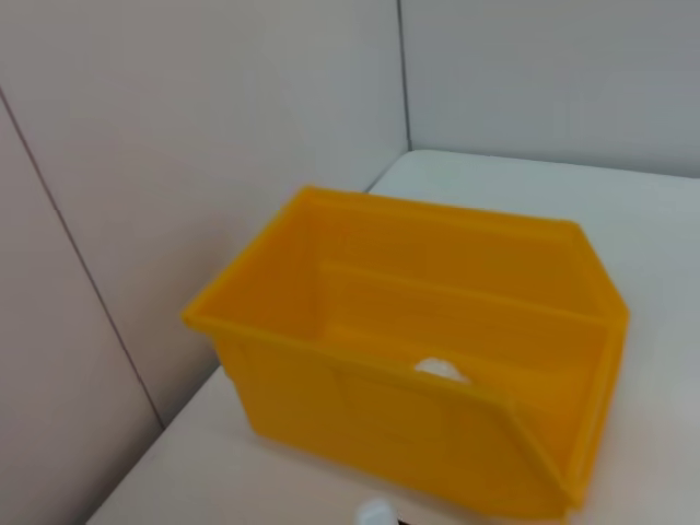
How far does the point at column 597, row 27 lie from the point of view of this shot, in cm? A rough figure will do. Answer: around 57 cm
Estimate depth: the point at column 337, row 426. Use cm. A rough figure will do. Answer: around 37 cm
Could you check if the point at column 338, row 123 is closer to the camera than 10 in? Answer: nope
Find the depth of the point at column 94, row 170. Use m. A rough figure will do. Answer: around 0.38 m
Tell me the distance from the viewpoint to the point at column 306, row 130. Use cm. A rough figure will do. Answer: around 54 cm
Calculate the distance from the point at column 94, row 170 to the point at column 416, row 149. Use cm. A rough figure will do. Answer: around 42 cm
